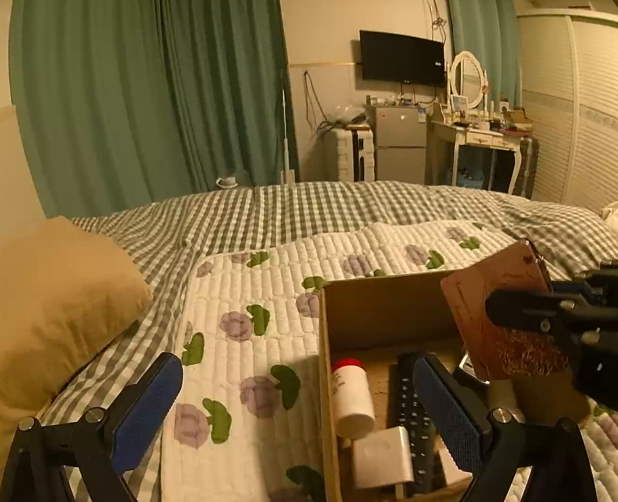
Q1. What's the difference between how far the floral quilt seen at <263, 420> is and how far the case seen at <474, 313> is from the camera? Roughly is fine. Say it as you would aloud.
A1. Ninety-three millimetres.

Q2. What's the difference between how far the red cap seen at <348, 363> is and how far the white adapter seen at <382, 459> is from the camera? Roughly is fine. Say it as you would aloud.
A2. Eighty-one millimetres.

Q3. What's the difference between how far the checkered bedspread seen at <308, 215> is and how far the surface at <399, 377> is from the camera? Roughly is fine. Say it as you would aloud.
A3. Two hundred seventy-one millimetres.

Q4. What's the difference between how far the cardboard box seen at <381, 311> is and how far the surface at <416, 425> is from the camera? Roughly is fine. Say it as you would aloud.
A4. Fifty-seven millimetres.

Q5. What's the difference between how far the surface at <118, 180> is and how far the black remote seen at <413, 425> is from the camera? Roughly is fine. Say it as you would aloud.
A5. Nine hundred twenty-one millimetres.

